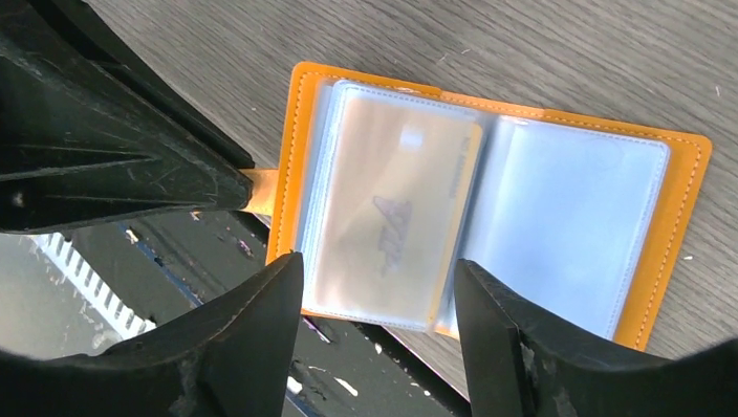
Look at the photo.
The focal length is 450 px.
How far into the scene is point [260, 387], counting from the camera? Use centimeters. The distance from the camera to point [260, 387] is 10.1cm.
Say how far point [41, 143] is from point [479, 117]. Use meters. A straight line from point [41, 143] to point [479, 117] would be 0.146m long.
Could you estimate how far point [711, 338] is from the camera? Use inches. The depth of point [711, 338] is 6.3in.
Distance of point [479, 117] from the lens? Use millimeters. Relative to the camera, point [479, 117] sits at a depth of 168mm.
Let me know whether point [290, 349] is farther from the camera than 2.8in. Yes.
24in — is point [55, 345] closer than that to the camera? Yes.
